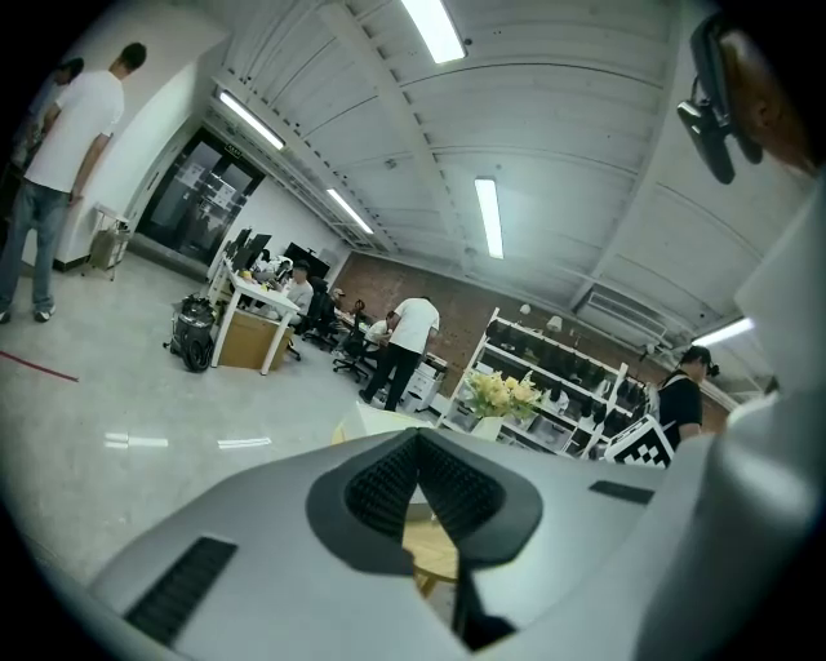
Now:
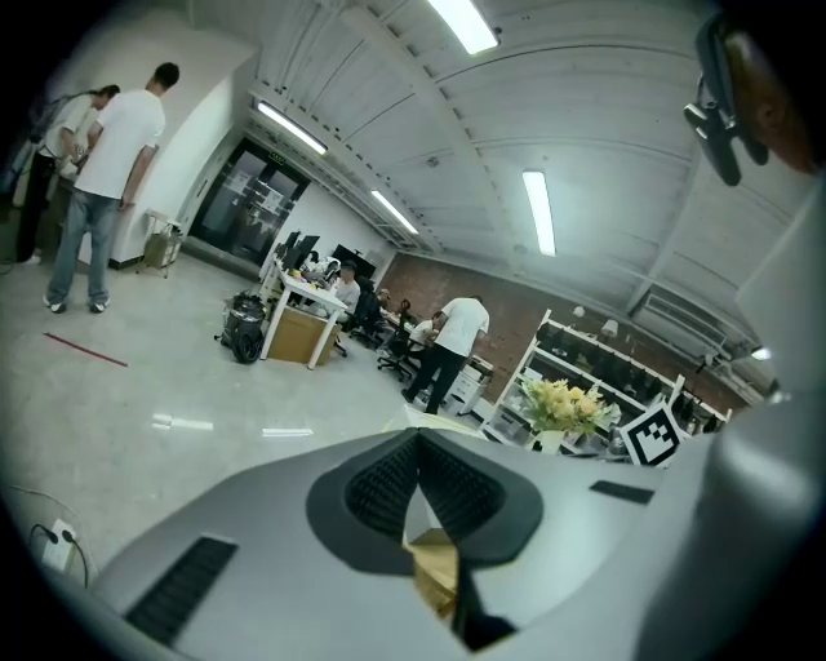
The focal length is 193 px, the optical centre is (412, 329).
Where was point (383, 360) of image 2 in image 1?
[339, 362]
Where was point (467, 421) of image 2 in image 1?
[426, 416]
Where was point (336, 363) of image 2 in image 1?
[290, 367]
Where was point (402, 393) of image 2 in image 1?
[359, 394]
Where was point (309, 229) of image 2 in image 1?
[261, 226]
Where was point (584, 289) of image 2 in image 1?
[530, 289]
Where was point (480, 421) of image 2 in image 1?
[437, 415]
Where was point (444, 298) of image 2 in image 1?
[398, 298]
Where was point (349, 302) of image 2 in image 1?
[301, 304]
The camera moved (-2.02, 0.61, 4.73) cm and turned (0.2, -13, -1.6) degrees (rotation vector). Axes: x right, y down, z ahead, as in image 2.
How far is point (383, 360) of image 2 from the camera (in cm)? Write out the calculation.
Same point in image 1: (339, 362)
Lens distortion: small
With the camera's turn undone = (339, 362) rotated by (-0.2, 13, 1.6) degrees = (385, 359)
Shift in x = 385 - 383 = 2 px, too small to triangulate
Estimated depth ~ 334.1 cm
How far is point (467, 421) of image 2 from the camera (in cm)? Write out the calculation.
Same point in image 1: (426, 416)
Lens distortion: small
With the camera's turn undone = (426, 416) rotated by (-0.2, 13, 1.6) degrees = (469, 422)
Shift in x = 469 - 467 = 2 px, too small to triangulate
Estimated depth ~ 269.1 cm
